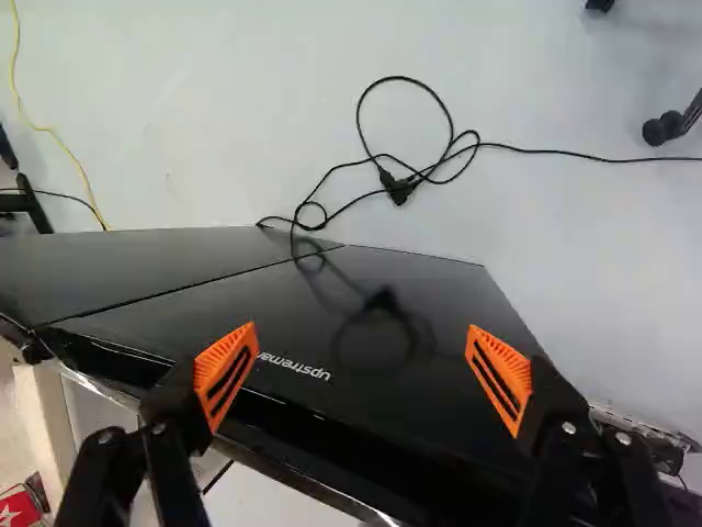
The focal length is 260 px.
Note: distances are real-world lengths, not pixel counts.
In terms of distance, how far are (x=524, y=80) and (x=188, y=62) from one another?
1.25 m

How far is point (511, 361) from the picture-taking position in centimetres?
13.7

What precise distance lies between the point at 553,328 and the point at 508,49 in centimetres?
82.6

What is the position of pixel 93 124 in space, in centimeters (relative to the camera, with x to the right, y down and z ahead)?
(-136.6, -76.0, 128.5)

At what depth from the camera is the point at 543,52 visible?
2.292ft

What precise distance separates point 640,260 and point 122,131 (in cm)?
210.2

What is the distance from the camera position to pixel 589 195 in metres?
0.73

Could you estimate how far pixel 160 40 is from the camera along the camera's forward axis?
1066 mm

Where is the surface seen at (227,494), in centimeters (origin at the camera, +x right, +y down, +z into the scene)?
(-77.0, 126.5, 147.4)

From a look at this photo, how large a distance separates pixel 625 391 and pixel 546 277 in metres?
0.42

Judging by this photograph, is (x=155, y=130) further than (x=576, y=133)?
Yes

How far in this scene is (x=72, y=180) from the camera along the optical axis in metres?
1.42

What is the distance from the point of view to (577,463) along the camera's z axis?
0.09 m

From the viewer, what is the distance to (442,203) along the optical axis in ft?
2.80

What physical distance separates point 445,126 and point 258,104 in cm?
69.9

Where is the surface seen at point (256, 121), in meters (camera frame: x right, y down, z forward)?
(-0.405, -0.584, 0.999)

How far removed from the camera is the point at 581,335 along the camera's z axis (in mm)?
790

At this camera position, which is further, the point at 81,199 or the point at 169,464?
the point at 81,199

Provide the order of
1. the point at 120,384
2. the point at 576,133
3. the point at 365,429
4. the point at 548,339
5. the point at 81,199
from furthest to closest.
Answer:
the point at 81,199 > the point at 548,339 > the point at 576,133 > the point at 120,384 > the point at 365,429

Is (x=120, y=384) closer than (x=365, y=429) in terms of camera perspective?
No

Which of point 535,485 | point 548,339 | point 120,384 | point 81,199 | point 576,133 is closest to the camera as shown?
point 535,485

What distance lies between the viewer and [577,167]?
2.395ft

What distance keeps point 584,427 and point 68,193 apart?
2.30 meters
